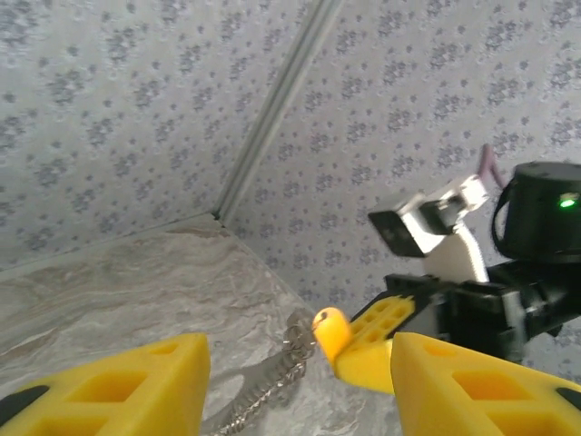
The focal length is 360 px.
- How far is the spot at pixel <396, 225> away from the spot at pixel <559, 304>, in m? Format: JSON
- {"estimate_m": 0.133}
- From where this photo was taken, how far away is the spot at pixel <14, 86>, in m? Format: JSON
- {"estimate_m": 0.393}
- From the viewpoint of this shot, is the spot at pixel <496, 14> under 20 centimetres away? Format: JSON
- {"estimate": false}
